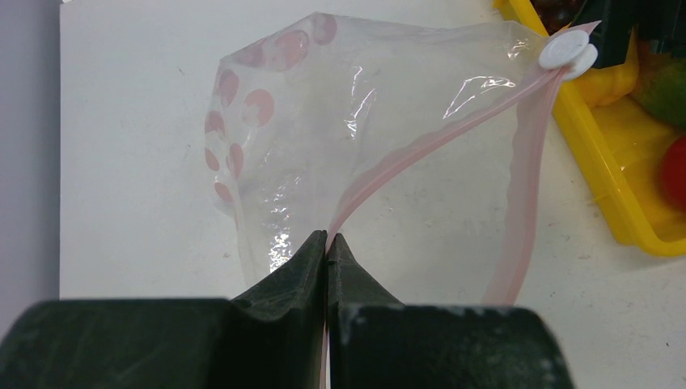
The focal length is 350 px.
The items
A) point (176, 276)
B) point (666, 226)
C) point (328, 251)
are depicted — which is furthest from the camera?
point (176, 276)

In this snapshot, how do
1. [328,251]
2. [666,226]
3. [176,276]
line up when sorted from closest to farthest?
1. [328,251]
2. [666,226]
3. [176,276]

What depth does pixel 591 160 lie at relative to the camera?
1.080 feet

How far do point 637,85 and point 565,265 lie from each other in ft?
0.619

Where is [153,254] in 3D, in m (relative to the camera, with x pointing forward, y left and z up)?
(0.425, 0.229, -0.067)

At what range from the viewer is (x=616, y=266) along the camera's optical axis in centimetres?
33.2

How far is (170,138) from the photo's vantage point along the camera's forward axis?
1.507 feet

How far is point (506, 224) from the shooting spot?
1.178 ft

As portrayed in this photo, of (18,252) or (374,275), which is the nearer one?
(374,275)

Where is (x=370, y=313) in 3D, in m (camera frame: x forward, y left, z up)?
(0.032, -0.003, -0.010)

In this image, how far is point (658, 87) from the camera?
323 mm

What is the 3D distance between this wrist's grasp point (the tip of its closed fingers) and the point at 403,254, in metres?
0.236

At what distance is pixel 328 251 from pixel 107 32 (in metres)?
0.600

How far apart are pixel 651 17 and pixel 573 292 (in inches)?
9.30

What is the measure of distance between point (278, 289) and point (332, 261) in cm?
3.2

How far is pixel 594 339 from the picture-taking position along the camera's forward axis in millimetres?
321

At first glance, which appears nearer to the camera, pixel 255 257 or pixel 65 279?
pixel 255 257

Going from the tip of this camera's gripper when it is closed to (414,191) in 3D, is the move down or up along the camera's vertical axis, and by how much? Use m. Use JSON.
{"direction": "up", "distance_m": 0.025}

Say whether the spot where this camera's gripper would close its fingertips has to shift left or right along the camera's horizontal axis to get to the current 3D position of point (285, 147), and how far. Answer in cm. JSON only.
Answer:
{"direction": "left", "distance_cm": 5.9}

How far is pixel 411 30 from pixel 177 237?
383 millimetres

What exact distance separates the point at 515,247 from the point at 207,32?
1.584 ft

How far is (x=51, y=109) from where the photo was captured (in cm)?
52.3

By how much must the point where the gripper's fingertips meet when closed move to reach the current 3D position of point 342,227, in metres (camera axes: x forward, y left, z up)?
(0.239, -0.007, -0.014)

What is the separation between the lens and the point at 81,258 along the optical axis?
44.2cm

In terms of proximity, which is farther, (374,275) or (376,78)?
(376,78)

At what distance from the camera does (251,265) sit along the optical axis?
395mm

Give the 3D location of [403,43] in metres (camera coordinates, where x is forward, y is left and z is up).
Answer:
(0.425, -0.076, 0.189)
